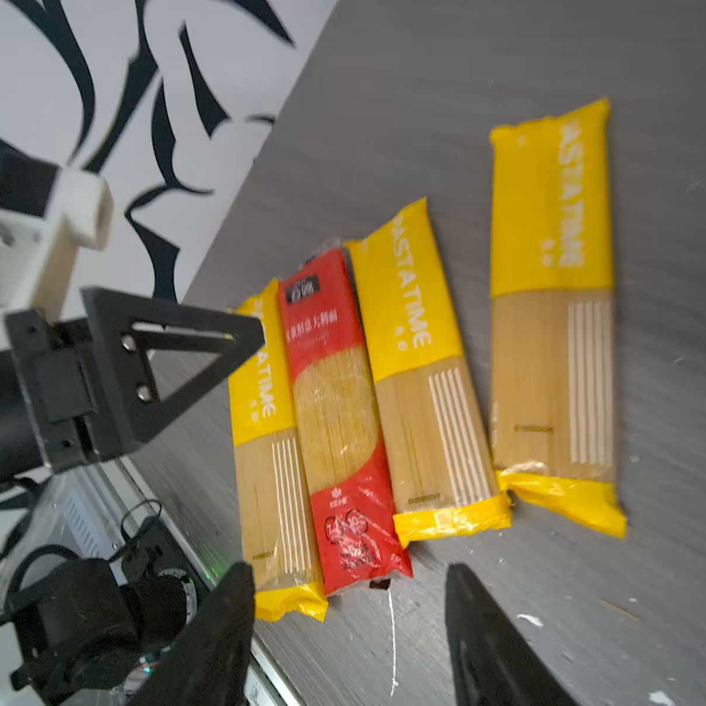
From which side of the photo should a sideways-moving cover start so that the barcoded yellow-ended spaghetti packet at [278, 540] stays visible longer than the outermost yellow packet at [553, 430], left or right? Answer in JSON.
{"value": "right"}
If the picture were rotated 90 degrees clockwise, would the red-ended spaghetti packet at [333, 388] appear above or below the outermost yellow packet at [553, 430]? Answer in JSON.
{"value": "above"}
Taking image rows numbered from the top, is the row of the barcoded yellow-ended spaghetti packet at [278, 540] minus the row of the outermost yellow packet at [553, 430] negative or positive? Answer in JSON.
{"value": "positive"}
